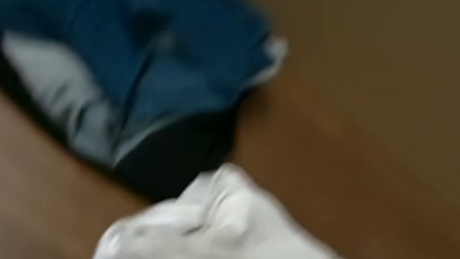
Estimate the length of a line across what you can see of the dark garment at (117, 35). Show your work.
Actual size ≈ 22.8 cm
Endpoints: (34, 35), (268, 35)
Size in the image = 268 - 34 = 234 px
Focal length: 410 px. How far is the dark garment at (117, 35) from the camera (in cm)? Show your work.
Depth = focal length · actual size / size in the image = 410 · 22.8 / 234 = 39.9 cm
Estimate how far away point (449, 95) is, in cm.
51.7
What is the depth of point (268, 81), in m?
0.568
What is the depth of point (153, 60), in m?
0.388
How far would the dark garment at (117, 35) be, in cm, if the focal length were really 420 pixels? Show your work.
Depth = focal length · actual size / size in the image = 420 · 22.8 / 234 = 40.9 cm
